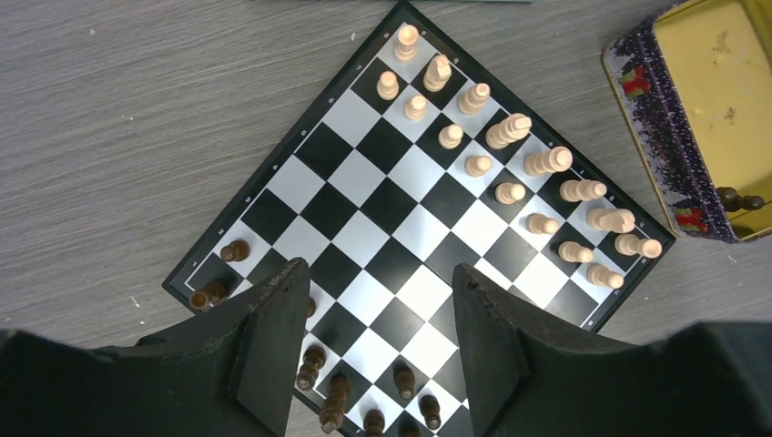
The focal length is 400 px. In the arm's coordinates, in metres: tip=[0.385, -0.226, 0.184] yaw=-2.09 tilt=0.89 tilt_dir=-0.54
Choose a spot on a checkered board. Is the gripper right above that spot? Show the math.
Checkered board: at (360, 200)
Going straight down, the gripper lands at: (375, 248)
Gap right in the image: about -0.011 m
Gap up in the image: about 0.036 m
Image right, in the arm's axes = (cos(yaw), sin(yaw)) = (cos(-2.09), sin(-2.09)) = (-0.496, -0.868)
Image up, in the arm's axes = (-sin(yaw), cos(yaw)) = (0.868, -0.496)
Move = gap right * image right + gap up * image up = -0.011 * (-0.496, -0.868) + 0.036 * (0.868, -0.496) = (0.037, -0.008) m
Target = tip + move = (0.385, -0.226) + (0.037, -0.008) = (0.422, -0.234) m
Distance to move = sqrt(0.037^2 + (-0.008)^2) = 0.038 m
Lined up (within 0.02 m)? 0.038 >= 0.02, so no
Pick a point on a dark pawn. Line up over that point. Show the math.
Dark pawn: at (314, 357)
Going straight down, the gripper lands at: (375, 248)
Gap right in the image: about -0.044 m
Gap up in the image: about -0.078 m
Image right, in the arm's axes = (cos(yaw), sin(yaw)) = (cos(-2.09), sin(-2.09)) = (-0.496, -0.868)
Image up, in the arm's axes = (-sin(yaw), cos(yaw)) = (0.868, -0.496)
Move = gap right * image right + gap up * image up = -0.044 * (-0.496, -0.868) + (-0.078) * (0.868, -0.496) = (-0.046, 0.077) m
Target = tip + move = (0.385, -0.226) + (-0.046, 0.077) = (0.339, -0.149) m
Distance to move = sqrt((-0.046)^2 + 0.077^2) = 0.090 m
Lined up already (within 0.02 m)? 0.090 >= 0.02, so no
